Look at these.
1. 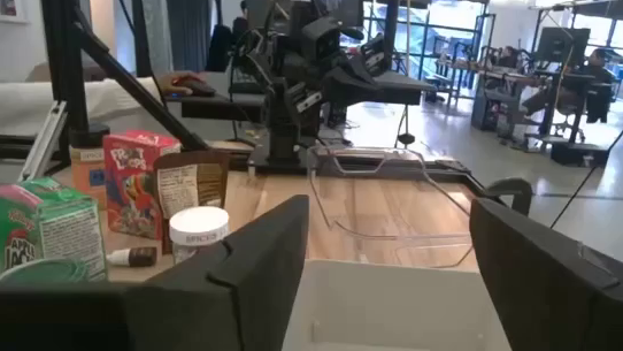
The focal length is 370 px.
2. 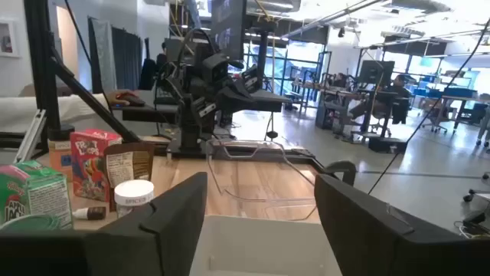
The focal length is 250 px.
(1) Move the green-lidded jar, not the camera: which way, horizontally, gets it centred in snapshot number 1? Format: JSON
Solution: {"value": "right"}
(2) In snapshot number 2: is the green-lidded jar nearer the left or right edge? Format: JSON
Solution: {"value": "left"}
